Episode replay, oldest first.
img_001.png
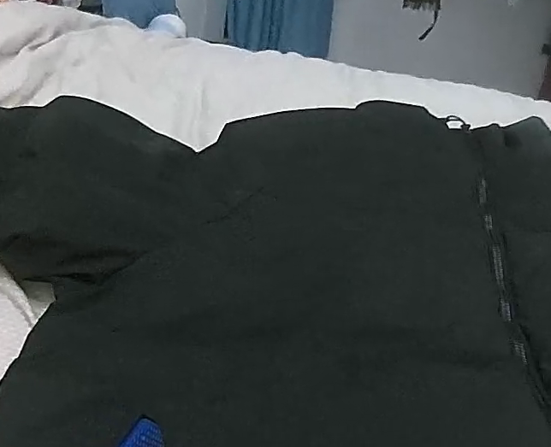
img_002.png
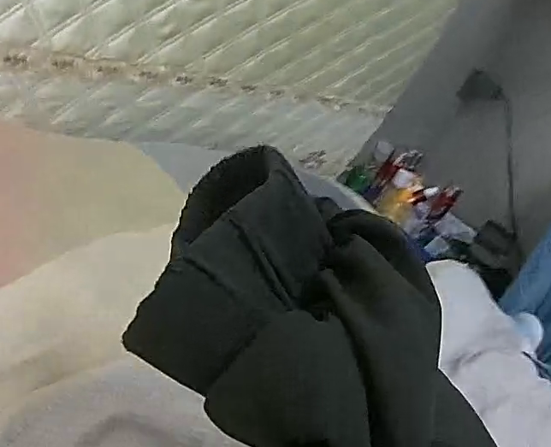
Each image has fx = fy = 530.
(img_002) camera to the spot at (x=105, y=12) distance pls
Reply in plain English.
The photo places the spot at (x=105, y=12) at a depth of 491 millimeters.

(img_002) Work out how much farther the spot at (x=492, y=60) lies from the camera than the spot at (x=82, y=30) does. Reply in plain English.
Taking the spot at (x=82, y=30) as the reference, the spot at (x=492, y=60) is farther away by 744 millimeters.

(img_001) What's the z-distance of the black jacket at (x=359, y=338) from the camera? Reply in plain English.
The black jacket at (x=359, y=338) sits 286 millimeters from the camera.

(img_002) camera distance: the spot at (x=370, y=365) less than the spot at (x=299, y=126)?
yes

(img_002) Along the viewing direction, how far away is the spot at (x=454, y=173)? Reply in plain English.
Judging by eye, the spot at (x=454, y=173) is 1335 millimeters from the camera.

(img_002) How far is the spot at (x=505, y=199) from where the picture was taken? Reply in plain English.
The spot at (x=505, y=199) is at a depth of 1248 millimeters.

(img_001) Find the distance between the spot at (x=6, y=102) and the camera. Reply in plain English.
The estimated depth of the spot at (x=6, y=102) from the camera is 583 millimeters.

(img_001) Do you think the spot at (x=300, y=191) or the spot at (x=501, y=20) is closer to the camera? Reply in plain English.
Between the spot at (x=300, y=191) and the spot at (x=501, y=20), the one closer to the camera is the spot at (x=300, y=191).

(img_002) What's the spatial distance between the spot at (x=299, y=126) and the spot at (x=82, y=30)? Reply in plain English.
The spot at (x=299, y=126) and the spot at (x=82, y=30) sit about 430 millimeters from each other.

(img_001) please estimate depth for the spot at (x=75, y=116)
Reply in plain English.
The camera sees the spot at (x=75, y=116) at a depth of 400 millimeters.

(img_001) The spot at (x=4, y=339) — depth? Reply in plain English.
In camera coordinates, the spot at (x=4, y=339) has a depth of 306 millimeters.

